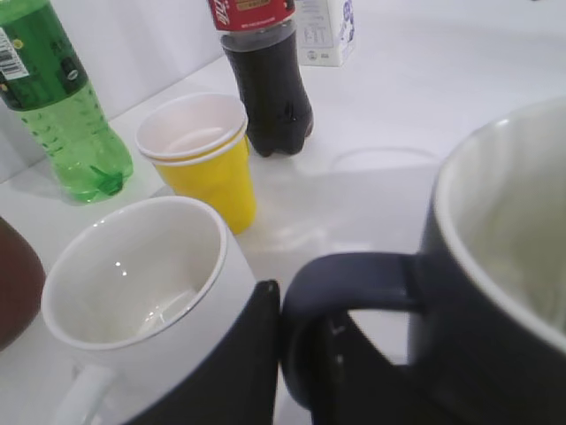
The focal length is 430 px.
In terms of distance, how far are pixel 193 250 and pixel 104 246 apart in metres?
0.043

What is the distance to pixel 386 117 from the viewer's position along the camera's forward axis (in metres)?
0.387

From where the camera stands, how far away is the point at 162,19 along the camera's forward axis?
19.42 inches

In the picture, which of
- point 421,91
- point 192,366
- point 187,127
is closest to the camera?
point 192,366

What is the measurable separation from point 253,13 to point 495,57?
26.3 cm

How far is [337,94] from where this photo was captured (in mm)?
434

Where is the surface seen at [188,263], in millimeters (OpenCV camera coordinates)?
(-52, 36, 242)

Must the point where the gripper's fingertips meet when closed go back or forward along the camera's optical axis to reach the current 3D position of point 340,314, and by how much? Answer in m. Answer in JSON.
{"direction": "back", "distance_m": 0.022}

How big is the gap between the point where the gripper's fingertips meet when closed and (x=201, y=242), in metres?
0.109

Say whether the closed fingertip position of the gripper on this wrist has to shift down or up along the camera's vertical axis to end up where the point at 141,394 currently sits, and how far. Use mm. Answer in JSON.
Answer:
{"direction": "down", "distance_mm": 46}

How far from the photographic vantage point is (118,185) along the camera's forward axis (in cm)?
37.6

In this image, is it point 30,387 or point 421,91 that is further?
point 421,91

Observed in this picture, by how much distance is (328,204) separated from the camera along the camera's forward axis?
31.5 cm

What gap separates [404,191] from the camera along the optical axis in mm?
310

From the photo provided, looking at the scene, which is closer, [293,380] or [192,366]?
[293,380]

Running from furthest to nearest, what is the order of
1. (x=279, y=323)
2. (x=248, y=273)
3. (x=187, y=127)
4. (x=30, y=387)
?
(x=187, y=127), (x=30, y=387), (x=248, y=273), (x=279, y=323)

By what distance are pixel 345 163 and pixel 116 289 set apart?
7.81 inches

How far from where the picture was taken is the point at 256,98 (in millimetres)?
337

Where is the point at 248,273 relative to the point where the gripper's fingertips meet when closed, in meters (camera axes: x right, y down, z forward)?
(-0.019, 0.004, 0.087)

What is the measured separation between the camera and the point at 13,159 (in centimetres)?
42.4

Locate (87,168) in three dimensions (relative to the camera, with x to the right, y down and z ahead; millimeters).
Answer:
(-160, -24, 359)

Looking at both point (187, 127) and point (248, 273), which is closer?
point (248, 273)

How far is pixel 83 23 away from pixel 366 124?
0.964ft

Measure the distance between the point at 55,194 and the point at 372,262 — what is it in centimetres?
37.6

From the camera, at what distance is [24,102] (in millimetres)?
307

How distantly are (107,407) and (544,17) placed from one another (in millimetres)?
536

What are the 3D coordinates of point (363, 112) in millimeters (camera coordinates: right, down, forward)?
(74, -79, 400)
